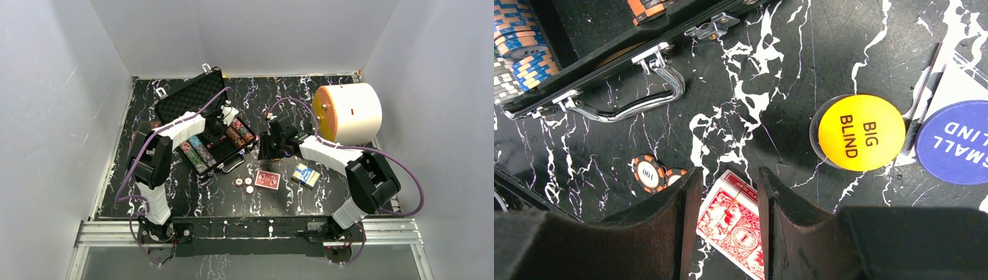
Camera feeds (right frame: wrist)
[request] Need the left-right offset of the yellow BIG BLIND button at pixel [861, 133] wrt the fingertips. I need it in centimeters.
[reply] It comes to 8.1 centimeters right.
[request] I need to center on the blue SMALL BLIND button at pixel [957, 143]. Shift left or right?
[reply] For the blue SMALL BLIND button at pixel [957, 143], it's right.
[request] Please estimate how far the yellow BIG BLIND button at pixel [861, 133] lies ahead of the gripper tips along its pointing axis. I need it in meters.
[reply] That'd be 0.019 meters.
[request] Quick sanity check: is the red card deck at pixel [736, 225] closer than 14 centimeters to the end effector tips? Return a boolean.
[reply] True
